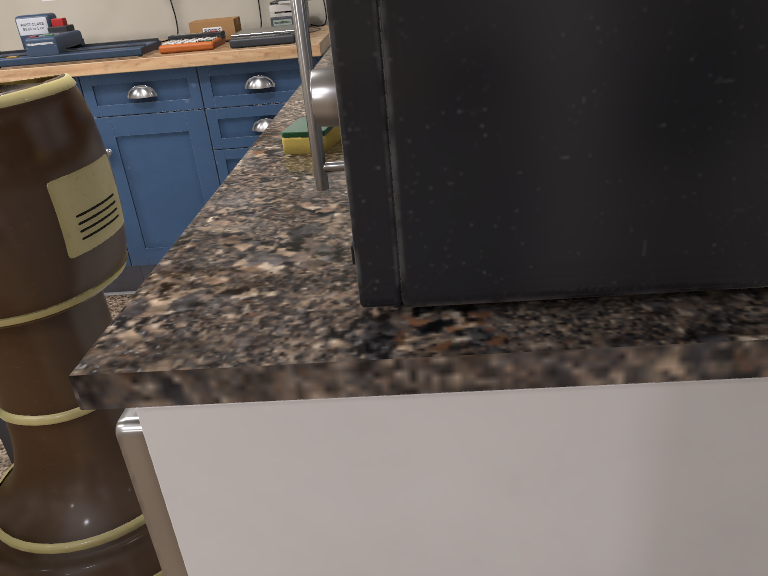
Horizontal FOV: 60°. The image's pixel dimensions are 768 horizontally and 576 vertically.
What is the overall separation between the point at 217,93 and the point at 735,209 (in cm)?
208.1

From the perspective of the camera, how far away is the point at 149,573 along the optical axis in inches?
49.74

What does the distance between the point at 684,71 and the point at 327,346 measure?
0.289 metres

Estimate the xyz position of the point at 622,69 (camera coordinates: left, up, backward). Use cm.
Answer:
(-14.4, 13.2, -39.8)

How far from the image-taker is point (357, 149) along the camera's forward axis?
427 mm

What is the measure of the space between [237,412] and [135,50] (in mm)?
2061

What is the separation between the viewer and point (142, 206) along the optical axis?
2454 millimetres

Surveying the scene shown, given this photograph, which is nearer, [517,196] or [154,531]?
[517,196]

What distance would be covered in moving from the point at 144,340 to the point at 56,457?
91.6 cm

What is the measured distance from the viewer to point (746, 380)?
0.444m

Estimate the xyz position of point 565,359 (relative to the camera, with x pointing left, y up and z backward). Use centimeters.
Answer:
(-12.1, -4.8, -44.1)

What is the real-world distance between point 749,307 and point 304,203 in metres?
0.458

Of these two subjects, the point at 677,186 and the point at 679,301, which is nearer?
the point at 677,186

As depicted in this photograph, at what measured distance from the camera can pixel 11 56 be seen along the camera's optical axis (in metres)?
2.236

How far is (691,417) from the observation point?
45.9 centimetres

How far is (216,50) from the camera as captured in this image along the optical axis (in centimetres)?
218.4

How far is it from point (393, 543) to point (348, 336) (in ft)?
0.586

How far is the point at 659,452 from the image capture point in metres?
0.474

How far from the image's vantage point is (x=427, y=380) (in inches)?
17.81

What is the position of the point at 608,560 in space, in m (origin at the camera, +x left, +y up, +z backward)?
(-0.179, -0.218, -0.526)

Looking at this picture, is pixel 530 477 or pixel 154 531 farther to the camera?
pixel 154 531

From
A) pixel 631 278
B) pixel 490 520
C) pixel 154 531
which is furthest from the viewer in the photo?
pixel 154 531

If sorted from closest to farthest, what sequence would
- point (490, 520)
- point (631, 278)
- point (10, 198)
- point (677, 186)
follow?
1. point (677, 186)
2. point (631, 278)
3. point (490, 520)
4. point (10, 198)
